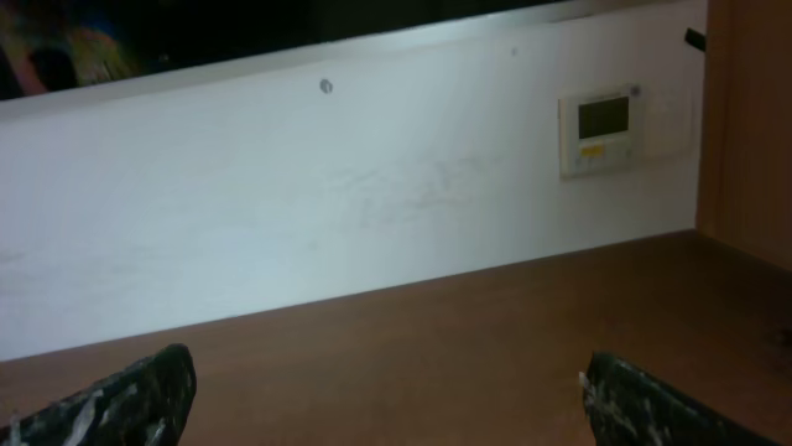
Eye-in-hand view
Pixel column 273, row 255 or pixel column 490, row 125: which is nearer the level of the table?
pixel column 273, row 255

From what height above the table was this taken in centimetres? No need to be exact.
33

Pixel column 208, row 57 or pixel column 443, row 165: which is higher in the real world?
pixel column 208, row 57

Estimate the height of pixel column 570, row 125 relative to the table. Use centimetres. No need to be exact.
22

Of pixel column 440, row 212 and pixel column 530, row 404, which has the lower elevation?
pixel column 530, row 404

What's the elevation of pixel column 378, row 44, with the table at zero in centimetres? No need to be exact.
38

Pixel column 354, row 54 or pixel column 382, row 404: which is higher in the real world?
pixel column 354, row 54

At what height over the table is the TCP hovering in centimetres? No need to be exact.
26

